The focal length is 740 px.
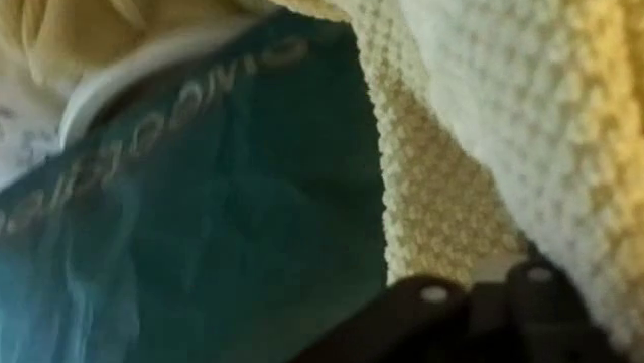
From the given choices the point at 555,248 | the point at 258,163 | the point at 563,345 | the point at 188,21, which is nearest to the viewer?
the point at 563,345

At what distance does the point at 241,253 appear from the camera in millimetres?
326

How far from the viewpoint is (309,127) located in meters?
0.342

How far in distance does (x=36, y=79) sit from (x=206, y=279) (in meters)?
0.207

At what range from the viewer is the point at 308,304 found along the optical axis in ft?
0.994

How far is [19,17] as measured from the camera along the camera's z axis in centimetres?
45.7

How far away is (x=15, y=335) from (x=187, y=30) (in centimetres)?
17.9

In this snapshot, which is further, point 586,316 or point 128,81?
point 128,81

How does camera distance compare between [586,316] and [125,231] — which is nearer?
[586,316]

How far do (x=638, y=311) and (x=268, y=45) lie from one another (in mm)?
296

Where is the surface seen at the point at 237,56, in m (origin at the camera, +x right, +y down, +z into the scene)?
(-0.042, -0.064, 0.389)

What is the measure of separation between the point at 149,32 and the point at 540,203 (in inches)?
14.49

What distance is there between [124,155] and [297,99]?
0.362 ft

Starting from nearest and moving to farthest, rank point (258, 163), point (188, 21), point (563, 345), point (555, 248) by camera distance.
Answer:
point (563, 345), point (555, 248), point (258, 163), point (188, 21)

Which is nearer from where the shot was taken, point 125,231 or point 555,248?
point 555,248

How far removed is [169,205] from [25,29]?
0.525ft

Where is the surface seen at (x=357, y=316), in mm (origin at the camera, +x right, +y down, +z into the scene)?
(6, 21, 116)

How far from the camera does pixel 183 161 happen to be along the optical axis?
14.67 inches

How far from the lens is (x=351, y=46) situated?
352mm

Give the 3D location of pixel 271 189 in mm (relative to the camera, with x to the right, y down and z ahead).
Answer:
(-21, 3, 336)

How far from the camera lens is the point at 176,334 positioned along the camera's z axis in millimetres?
320

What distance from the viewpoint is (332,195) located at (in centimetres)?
32.2

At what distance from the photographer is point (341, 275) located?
0.994ft
